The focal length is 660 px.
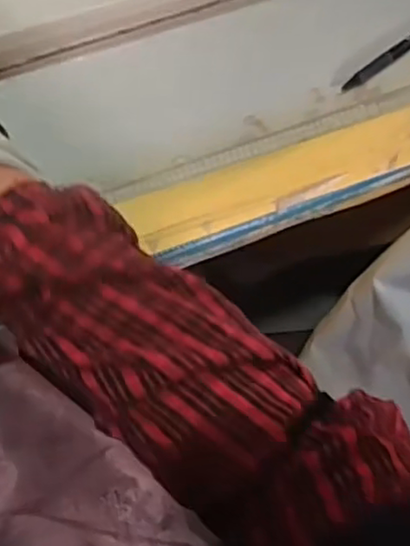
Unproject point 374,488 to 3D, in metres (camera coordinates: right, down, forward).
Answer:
(0.071, 0.091, 0.274)

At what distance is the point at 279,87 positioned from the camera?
1.577 ft

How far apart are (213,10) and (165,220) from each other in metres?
0.15

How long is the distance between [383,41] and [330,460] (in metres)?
0.34

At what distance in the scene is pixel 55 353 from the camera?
30.2 centimetres

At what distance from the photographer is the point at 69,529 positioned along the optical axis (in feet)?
1.39

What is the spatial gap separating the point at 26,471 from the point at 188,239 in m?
0.22

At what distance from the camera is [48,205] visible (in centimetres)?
29.7

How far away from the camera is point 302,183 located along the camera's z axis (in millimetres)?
471

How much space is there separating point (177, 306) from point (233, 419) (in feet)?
0.19

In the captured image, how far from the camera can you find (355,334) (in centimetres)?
72.1

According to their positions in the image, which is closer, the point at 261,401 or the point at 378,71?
the point at 261,401

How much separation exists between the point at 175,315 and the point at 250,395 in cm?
5.0

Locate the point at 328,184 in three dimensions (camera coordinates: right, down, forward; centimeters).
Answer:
(8.6, -6.0, 47.4)

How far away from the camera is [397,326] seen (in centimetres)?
65.8

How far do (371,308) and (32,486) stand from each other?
0.39 meters

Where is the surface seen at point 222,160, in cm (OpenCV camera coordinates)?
(1.1, -7.6, 46.6)

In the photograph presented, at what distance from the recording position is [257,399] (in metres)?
0.30

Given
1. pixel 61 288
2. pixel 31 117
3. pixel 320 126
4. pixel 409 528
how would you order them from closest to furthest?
pixel 409 528 < pixel 61 288 < pixel 31 117 < pixel 320 126

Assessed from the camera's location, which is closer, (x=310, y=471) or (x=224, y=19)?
(x=310, y=471)

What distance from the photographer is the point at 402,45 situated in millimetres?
500

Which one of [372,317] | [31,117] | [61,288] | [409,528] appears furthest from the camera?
[372,317]
